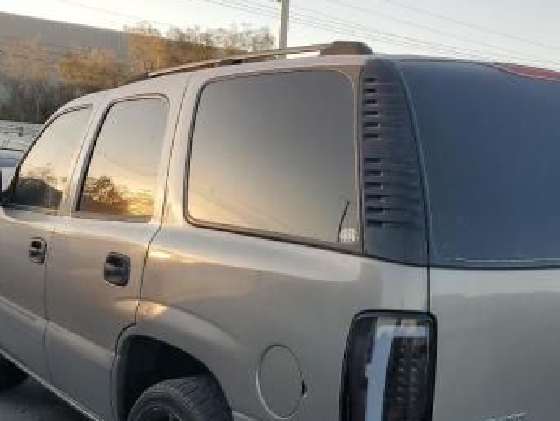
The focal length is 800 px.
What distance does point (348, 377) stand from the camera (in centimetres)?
201

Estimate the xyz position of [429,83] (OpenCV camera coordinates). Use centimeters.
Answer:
(44, -37, 236)

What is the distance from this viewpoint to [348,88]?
2398 mm

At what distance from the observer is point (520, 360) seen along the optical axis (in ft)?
7.03

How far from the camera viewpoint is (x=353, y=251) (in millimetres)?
2140

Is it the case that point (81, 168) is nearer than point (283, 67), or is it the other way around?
point (283, 67)

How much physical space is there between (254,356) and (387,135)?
75cm

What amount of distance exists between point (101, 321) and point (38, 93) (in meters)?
56.3

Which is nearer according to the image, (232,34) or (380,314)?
(380,314)

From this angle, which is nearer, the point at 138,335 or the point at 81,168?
the point at 138,335

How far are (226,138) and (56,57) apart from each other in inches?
2433

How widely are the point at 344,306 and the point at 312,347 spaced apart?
156 millimetres

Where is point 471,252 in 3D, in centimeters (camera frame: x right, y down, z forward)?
(51, 11, 211)

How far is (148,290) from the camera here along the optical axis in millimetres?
2968

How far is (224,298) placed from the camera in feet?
8.28

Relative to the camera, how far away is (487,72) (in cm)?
256

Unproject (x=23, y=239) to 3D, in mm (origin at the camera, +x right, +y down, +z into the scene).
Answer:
(-1294, 154, 4217)

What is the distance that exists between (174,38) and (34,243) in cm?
5534

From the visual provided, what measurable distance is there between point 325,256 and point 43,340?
2.16 metres

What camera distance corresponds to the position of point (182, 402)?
266 cm

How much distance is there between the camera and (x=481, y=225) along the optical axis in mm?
2173

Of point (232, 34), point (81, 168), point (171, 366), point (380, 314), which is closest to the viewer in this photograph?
point (380, 314)

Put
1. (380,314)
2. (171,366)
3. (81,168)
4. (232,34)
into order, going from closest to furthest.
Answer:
(380,314) < (171,366) < (81,168) < (232,34)
